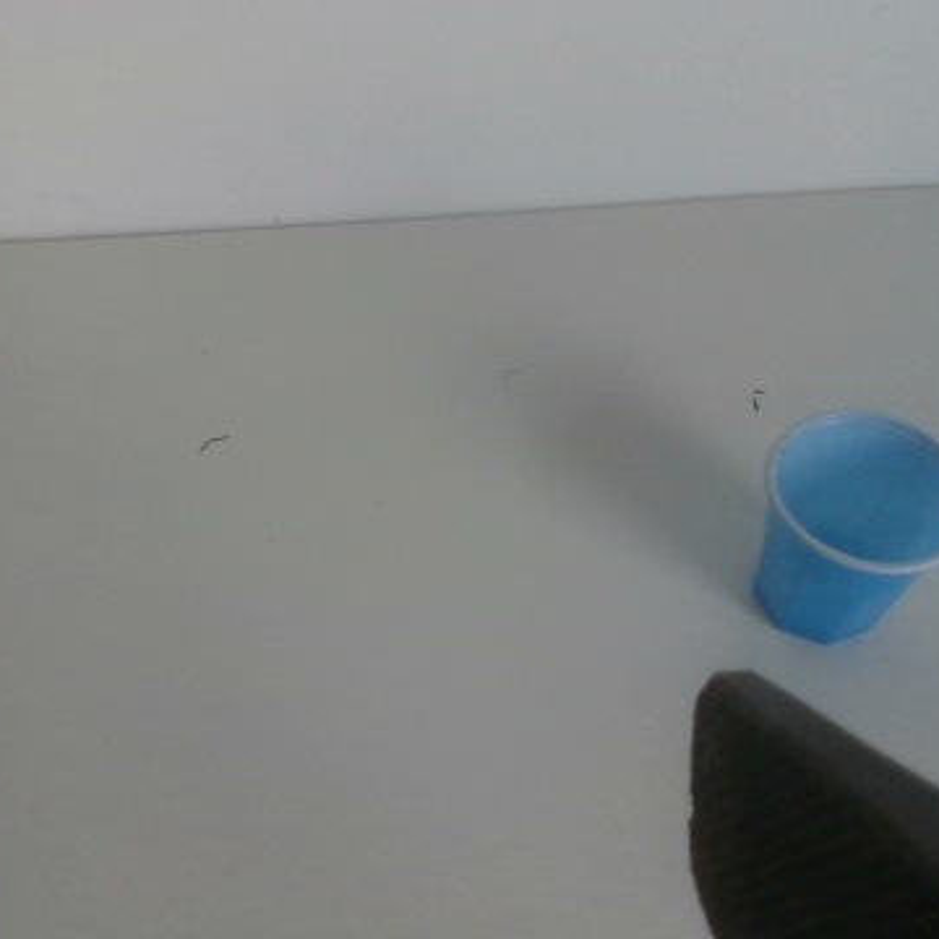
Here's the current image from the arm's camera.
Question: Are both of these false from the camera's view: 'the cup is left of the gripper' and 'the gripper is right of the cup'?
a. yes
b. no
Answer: a

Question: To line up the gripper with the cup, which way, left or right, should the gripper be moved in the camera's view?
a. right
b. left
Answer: a

